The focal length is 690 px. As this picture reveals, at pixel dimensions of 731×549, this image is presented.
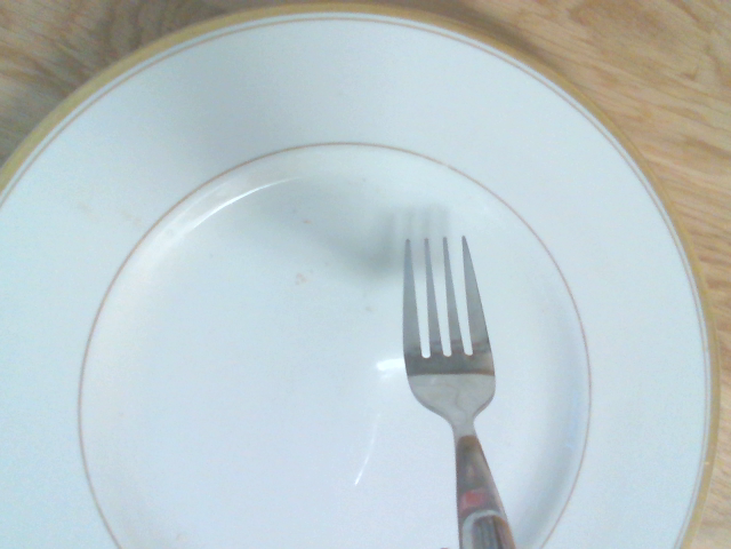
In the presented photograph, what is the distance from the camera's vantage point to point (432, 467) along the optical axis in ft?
0.80

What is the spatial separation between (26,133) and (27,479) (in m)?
0.11

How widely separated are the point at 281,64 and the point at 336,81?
18 millimetres

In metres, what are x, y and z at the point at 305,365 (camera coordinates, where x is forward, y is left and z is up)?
(0.236, 0.020, -0.030)

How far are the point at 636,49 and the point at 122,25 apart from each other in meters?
0.18

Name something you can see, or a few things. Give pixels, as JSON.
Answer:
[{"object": "prongs", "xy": [452, 299]}]

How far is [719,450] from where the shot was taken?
0.26 meters

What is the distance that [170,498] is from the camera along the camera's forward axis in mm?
233

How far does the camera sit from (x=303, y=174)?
0.758 ft

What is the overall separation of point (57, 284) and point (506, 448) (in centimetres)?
16.0

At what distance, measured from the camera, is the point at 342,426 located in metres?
0.24

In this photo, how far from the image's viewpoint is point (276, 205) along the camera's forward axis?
23.1 cm

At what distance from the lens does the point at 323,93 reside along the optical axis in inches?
8.78

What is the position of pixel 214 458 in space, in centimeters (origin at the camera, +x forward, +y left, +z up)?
(23.4, 5.1, -6.1)

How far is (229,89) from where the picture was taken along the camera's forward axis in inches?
8.53
